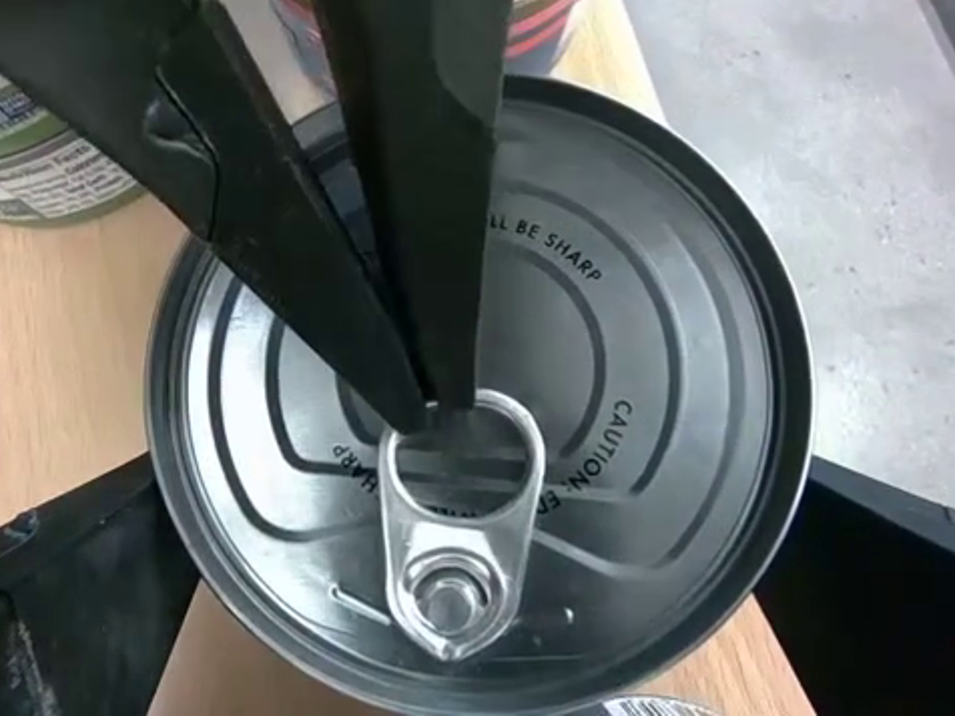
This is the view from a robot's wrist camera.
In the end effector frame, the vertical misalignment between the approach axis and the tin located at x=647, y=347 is 1 inch up.
